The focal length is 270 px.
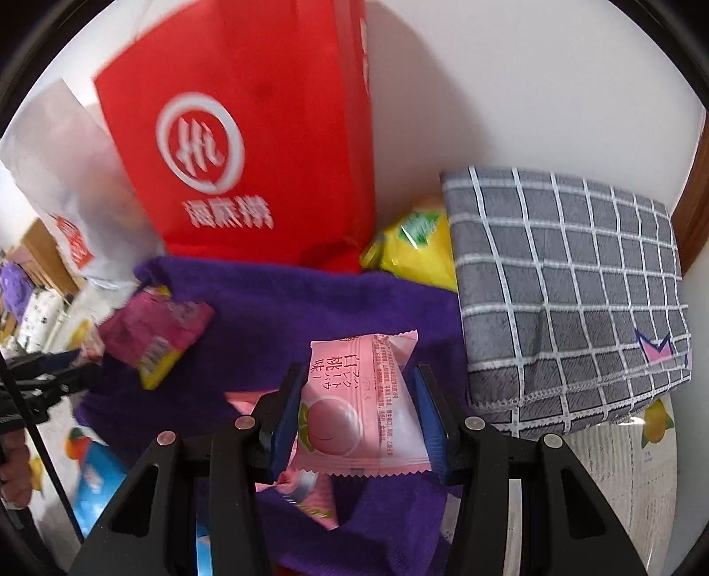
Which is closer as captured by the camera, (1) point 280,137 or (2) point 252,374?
(1) point 280,137

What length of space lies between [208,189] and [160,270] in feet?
0.46

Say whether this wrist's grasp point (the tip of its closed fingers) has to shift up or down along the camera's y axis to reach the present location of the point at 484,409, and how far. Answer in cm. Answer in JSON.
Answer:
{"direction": "down", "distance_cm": 3.3}

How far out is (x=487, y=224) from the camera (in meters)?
0.20

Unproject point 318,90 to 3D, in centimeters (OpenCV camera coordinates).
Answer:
(-2.4, -12.0, 12.0)

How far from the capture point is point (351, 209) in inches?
7.59

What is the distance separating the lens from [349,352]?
11.2 cm

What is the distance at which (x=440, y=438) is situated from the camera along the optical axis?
70 mm

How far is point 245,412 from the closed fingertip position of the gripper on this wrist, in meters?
0.08

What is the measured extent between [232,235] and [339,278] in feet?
0.35

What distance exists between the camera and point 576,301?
179mm

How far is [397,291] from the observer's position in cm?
21.3

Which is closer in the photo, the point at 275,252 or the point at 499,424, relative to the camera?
the point at 499,424

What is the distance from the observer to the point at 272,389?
7.69 inches

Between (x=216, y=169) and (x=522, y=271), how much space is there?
0.814 ft

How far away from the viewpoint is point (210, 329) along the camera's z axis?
0.760ft

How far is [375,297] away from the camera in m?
0.22

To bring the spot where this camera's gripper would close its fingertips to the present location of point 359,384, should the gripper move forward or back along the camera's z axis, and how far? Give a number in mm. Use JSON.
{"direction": "back", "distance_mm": 31}

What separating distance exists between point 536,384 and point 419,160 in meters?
0.23

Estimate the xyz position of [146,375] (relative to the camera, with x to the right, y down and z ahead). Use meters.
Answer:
(-0.175, 0.060, 0.167)

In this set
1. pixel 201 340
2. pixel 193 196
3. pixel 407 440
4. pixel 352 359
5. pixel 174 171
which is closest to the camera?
pixel 407 440

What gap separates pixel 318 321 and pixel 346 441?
15.2cm

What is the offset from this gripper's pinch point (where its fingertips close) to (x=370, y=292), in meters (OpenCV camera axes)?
(0.007, -0.044, 0.090)

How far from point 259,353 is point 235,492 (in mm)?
180

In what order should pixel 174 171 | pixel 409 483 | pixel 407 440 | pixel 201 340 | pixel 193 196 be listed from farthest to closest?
pixel 201 340
pixel 193 196
pixel 174 171
pixel 409 483
pixel 407 440

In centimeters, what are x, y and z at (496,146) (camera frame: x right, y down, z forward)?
(13.7, -15.7, 21.9)

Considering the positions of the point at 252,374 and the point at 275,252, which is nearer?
the point at 252,374
